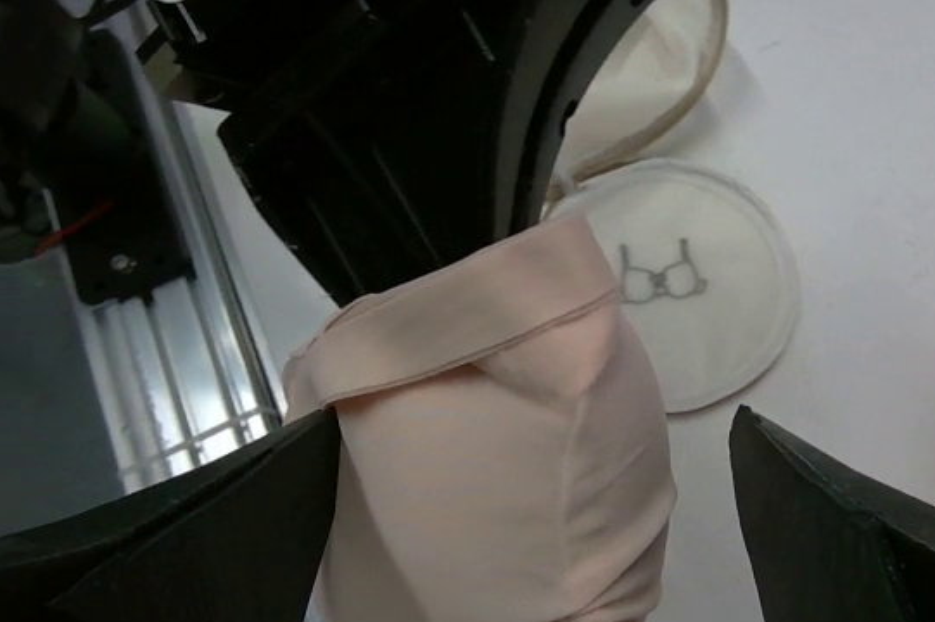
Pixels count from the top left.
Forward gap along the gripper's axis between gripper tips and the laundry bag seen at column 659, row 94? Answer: 29.0 centimetres
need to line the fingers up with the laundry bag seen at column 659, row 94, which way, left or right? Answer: Right
